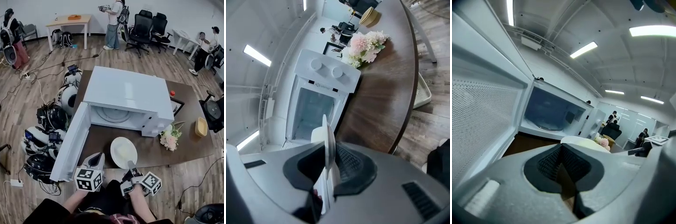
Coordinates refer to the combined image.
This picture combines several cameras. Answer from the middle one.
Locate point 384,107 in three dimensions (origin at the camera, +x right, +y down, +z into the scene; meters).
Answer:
(0.113, -0.010, 0.157)

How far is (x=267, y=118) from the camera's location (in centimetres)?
269.5

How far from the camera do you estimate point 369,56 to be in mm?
214

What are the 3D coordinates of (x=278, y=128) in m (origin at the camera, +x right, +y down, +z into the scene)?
(-3.217, 0.972, 3.103)

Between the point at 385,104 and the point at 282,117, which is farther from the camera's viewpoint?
the point at 282,117

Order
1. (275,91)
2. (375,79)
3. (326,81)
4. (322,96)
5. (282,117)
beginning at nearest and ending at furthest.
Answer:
(375,79)
(326,81)
(322,96)
(275,91)
(282,117)

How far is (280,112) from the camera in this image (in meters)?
2.967

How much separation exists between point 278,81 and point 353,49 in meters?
3.754

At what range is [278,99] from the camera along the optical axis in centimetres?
278.4

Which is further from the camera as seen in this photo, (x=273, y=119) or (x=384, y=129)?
(x=273, y=119)

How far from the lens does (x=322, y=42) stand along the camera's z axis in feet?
8.402

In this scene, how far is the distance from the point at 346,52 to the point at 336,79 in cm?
13.3

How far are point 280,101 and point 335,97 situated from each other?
3.777 m

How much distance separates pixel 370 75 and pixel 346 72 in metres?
0.089

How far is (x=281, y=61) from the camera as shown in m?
2.115

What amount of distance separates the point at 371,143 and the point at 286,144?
0.373 meters

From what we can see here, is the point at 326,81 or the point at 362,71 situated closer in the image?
the point at 326,81

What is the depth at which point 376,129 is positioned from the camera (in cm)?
16.6

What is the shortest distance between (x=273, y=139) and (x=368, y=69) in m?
5.134

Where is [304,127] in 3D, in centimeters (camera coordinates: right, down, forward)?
(-24.5, 12.0, 48.8)

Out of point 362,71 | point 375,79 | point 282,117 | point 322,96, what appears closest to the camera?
point 375,79

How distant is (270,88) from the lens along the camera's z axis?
229.5cm

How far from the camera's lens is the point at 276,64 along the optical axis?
2.076m
